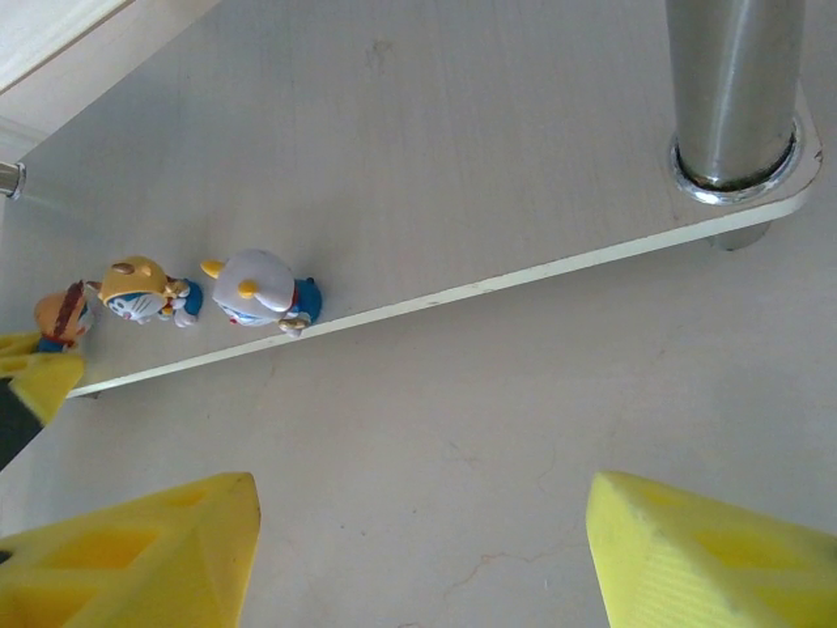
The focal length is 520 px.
distance, fingertips to the small figurine seen at 256,291 - 11 centimeters.
